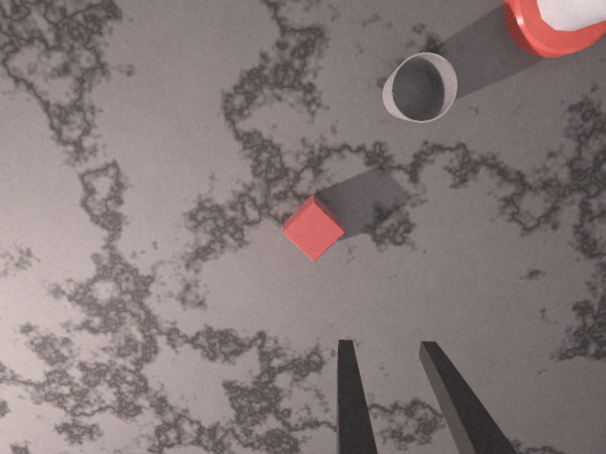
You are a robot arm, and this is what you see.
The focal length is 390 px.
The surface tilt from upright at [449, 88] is 4 deg.
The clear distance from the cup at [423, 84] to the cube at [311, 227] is 9.9 centimetres.
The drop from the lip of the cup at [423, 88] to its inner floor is 4.6 centimetres.
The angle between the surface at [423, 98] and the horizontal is 0 deg.
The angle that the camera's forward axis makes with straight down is 14 deg.
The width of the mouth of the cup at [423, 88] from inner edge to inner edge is 5.0 centimetres.
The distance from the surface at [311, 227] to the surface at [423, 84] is 16.2 centimetres.
